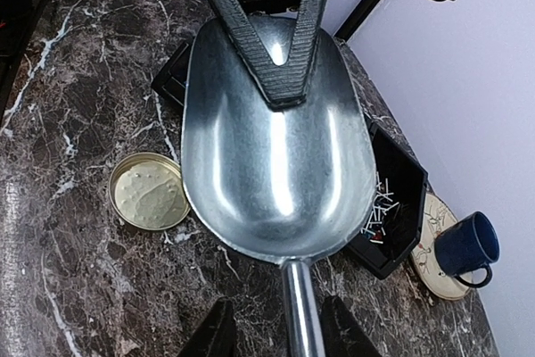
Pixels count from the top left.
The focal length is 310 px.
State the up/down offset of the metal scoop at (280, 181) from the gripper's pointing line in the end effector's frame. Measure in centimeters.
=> up 3.5 cm
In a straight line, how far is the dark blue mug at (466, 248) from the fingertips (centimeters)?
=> 42.1 cm
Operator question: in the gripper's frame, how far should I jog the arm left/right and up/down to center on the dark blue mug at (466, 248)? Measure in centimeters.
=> right 28.7 cm and down 20.8 cm
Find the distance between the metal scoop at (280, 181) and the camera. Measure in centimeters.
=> 10.2 cm
